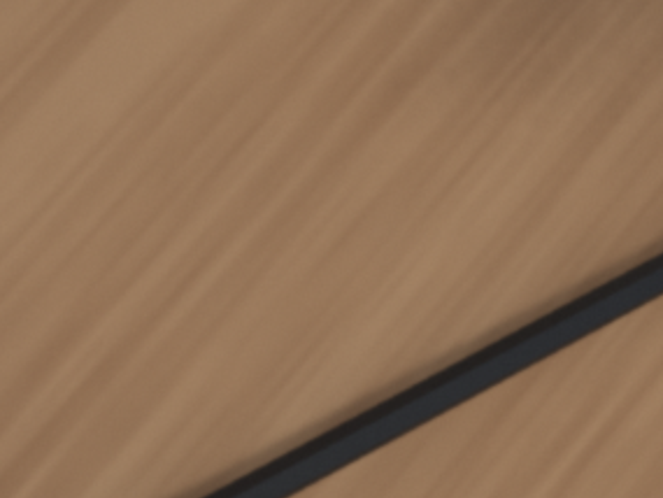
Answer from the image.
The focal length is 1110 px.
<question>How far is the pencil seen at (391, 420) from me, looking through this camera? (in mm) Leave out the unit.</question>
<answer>209</answer>
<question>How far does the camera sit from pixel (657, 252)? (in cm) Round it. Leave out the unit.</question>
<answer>22</answer>
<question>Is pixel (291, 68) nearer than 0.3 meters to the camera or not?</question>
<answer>yes</answer>
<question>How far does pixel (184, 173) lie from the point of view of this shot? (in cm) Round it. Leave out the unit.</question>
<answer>21</answer>
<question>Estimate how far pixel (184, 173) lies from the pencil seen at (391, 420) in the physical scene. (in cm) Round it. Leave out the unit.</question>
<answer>6</answer>
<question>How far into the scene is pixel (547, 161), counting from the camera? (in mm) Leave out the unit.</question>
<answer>219</answer>
